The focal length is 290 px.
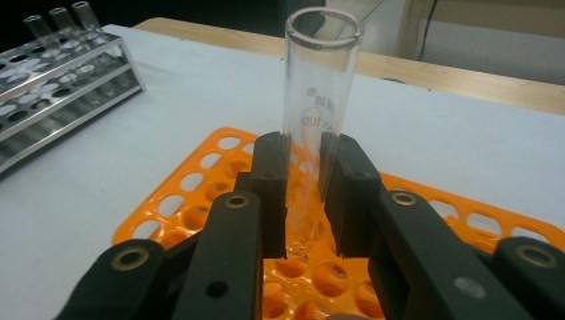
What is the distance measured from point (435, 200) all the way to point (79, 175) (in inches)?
12.44

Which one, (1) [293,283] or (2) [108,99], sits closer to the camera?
(1) [293,283]

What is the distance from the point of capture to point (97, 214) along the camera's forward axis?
9.92 inches

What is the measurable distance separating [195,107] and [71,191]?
0.508 ft

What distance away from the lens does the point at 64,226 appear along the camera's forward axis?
9.65 inches

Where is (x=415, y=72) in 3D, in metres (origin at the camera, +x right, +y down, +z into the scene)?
(0.188, -0.123, 0.407)

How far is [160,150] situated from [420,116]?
27.6 cm

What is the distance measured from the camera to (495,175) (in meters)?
0.245

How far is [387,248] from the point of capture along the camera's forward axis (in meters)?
0.073

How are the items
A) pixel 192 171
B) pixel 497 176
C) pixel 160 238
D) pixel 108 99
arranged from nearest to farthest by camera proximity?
pixel 160 238, pixel 192 171, pixel 497 176, pixel 108 99

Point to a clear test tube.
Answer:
(316,112)

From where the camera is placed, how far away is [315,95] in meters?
0.068

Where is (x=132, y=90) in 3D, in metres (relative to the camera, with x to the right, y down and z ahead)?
(-0.192, -0.090, 0.371)

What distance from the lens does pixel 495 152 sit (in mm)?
262

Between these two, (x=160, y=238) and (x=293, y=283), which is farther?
(x=160, y=238)

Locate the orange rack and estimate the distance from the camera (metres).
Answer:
(201,194), 0.196 metres

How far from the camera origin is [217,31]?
1.850 ft

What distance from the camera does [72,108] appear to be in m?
0.323

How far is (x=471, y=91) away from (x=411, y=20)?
3.973 ft
